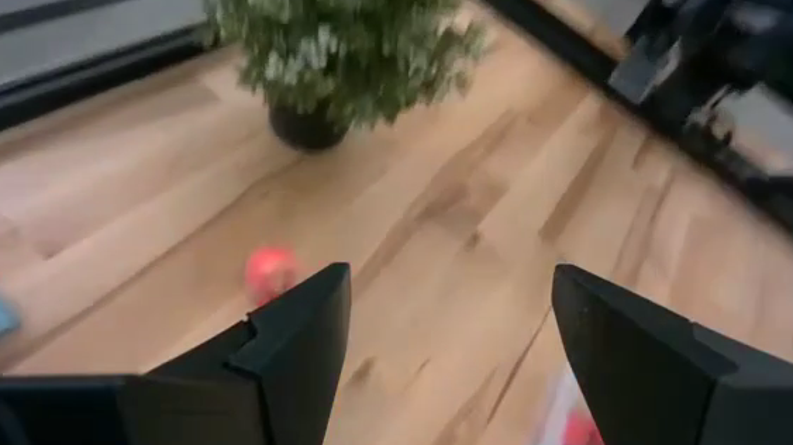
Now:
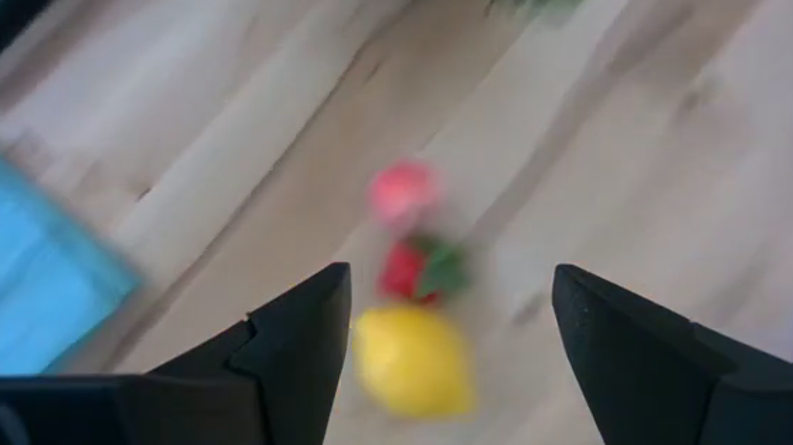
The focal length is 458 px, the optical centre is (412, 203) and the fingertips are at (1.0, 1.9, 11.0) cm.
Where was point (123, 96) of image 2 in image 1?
[60, 187]
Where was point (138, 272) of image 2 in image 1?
[21, 315]
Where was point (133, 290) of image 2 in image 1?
[11, 328]
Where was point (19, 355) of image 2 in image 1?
out of view
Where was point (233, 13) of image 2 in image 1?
[168, 149]
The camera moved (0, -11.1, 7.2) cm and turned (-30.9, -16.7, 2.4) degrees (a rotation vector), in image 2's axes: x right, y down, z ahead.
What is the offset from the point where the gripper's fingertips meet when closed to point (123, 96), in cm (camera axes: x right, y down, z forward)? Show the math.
Same point in image 1: (60, 187)
Lens distortion: small
With the camera's turn undone = (60, 187) rotated by (30.9, 16.7, -2.4) degrees = (197, -53)
Disparity in y = -53 - 96 = -149 px
Pixels from centre = -53 - 203 = -256 px
Depth = (focal length · move down - pixels from centre · move ahead) / disparity = (458 · (-11.1) - (-256) · 7.2) / (-149) = (-5083.8 - (-1843.2)) / (-149) = -3240.6 / (-149) = 21.7 cm
Right of the camera ≈ -13.9 cm
Down from the camera ≈ -5.1 cm
From the fingertips = (right, down, depth) - fingertips = (-13.9, -5.1, 21.7) - (1.0, 1.9, 11.0) = (-14.9, -7.0, 10.7) cm
Is that point where the fingertips would close? no
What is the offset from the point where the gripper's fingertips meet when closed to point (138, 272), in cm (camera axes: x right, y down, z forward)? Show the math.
Same point in image 1: (21, 315)
Lens distortion: small
With the camera's turn undone = (21, 315) rotated by (30.9, 16.7, -2.4) degrees = (208, 74)
Disparity in y = 74 - 272 = -198 px
Pixels from centre = 74 - 203 = -129 px
Depth = (focal length · move down - pixels from centre · move ahead) / disparity = (458 · (-11.1) - (-129) · 7.2) / (-198) = (-5083.8 - (-928.8)) / (-198) = -4155 / (-198) = 21.0 cm
Right of the camera = (x - centre x) · depth / focal length = (138 - 412) · 21.0 / 458 = -12.6 cm
Down from the camera = (y - centre y) · depth / focal length = (272 - 203) · 21.0 / 458 = 3.2 cm
From the fingertips = (right, down, depth) - fingertips = (-12.6, 3.2, 21.0) - (1.0, 1.9, 11.0) = (-13.6, 1.3, 10.0) cm
Is that point where the fingertips would close? no
